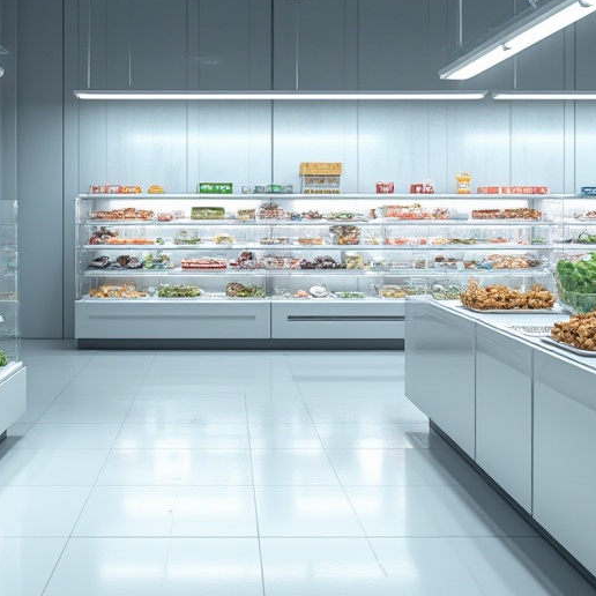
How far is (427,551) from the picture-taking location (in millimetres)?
4226

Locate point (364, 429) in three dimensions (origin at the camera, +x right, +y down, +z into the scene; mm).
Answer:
(493, 993, 6662)

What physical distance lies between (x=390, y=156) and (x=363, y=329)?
2.29m

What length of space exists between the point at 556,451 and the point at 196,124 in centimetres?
790

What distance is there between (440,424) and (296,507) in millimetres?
1642

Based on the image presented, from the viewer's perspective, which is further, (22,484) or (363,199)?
(363,199)

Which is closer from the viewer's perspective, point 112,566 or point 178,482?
point 112,566

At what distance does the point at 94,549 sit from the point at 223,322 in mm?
6510

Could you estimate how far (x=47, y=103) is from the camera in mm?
10810

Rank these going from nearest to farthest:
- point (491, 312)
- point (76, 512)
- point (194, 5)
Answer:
point (76, 512), point (491, 312), point (194, 5)

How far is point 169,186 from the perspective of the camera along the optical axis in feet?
36.2

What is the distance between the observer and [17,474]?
530 cm

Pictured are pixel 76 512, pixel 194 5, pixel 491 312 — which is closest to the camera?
pixel 76 512

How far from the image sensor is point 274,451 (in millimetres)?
5946

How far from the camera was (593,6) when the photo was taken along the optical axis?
515 centimetres

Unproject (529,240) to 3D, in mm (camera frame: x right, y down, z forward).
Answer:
(2956, -743, 11410)

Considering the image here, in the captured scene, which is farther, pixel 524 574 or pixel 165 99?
pixel 165 99

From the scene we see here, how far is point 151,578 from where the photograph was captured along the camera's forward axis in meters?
3.80

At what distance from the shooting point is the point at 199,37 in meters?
10.8

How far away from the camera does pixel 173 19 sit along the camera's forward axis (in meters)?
10.7

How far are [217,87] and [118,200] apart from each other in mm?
1950

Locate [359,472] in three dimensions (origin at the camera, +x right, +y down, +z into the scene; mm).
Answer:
(376, 1089, 5472)

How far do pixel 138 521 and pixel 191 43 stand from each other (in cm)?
771
